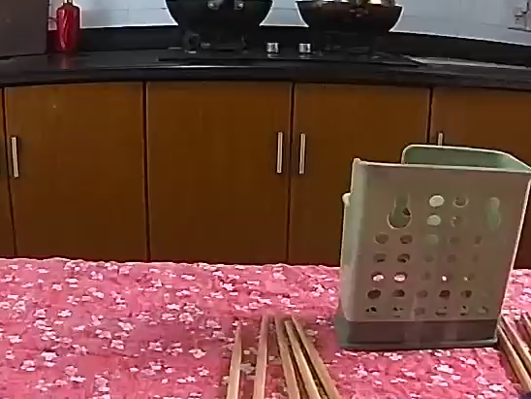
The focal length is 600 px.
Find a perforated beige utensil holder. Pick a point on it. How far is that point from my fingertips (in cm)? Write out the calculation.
Where the fingertips would meet: pixel (261, 392), depth ≈ 13.1 cm
Perforated beige utensil holder: pixel (434, 222), depth ≈ 40.2 cm
Forward = object depth - fingertip depth = 40.2 - 13.1 = 27.1 cm
Right of the fingertips ≈ 12.0 cm
Down from the fingertips ≈ -4.5 cm
Total distance = √(forward² + right² + down²) = √(27.1² + 12.0² + (-4.5)²) = 30.0 cm
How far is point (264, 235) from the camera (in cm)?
161.2
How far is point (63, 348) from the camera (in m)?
0.418
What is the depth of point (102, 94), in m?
1.444
